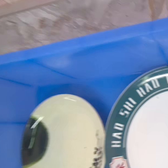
is the cream plate near (63, 151) further away than 0.16 metres from cam
Reply YES or NO.
YES.
the camera and the spot at (74, 147) more than 0.53 metres apart? Reply YES or NO.
NO.
depth check: the spot at (68, 90) beyond the spot at (111, 53)? Reply YES or NO.
YES.
Looking at this photo, what's the depth of the spot at (85, 154)?
0.278 metres.
Depth estimate for the spot at (94, 158), please.
0.267 metres.
In this picture, how far from the camera is the spot at (160, 139)?
0.213 metres.
how far away is the spot at (146, 163) from the camera in this shot
0.217 metres.
